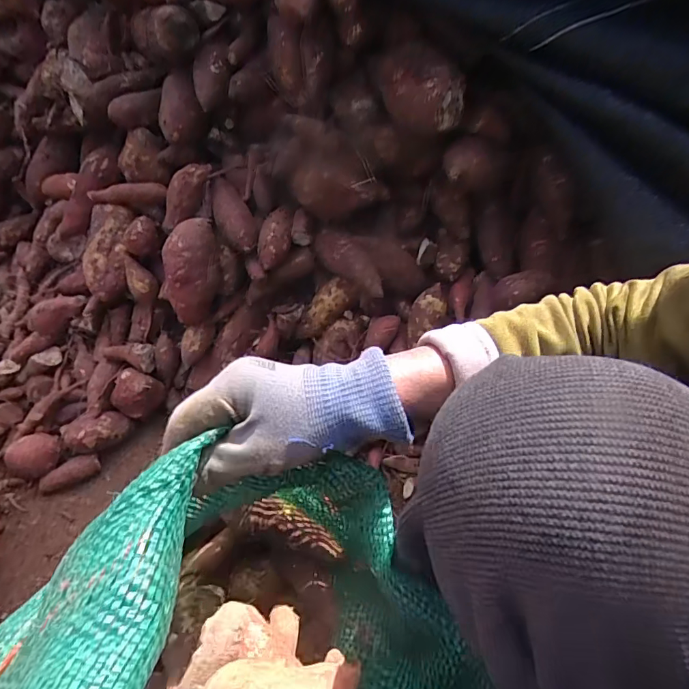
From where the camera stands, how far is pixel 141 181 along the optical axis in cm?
62.2

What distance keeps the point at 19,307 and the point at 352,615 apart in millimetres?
674

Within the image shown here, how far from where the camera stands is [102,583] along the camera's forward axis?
7.92 inches

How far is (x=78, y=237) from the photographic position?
2.172 feet

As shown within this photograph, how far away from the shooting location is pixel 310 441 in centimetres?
26.1

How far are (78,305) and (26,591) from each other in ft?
1.210

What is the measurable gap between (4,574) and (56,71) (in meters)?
0.679

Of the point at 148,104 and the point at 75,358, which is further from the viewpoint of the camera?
the point at 75,358

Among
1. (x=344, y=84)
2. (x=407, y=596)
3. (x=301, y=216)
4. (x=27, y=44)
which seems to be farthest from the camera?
(x=27, y=44)

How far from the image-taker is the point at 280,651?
0.262 m

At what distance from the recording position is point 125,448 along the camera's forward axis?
24.92 inches

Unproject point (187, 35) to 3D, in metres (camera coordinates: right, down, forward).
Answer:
(-0.191, -0.377, 0.536)

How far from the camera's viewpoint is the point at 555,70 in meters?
0.397

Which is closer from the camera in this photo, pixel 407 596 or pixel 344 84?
pixel 407 596

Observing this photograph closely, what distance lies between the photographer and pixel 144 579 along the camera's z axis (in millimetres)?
204

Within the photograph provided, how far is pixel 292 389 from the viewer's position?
260mm

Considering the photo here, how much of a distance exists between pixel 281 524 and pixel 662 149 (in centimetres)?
47.4

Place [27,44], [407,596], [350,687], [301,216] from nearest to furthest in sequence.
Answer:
[350,687] < [407,596] < [301,216] < [27,44]

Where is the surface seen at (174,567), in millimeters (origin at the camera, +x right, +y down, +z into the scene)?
(-86, 112, 221)

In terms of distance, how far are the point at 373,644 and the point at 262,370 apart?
8.71 inches

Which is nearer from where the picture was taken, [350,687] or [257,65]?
[350,687]

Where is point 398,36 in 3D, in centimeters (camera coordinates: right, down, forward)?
(5.8, -33.6, 48.0)
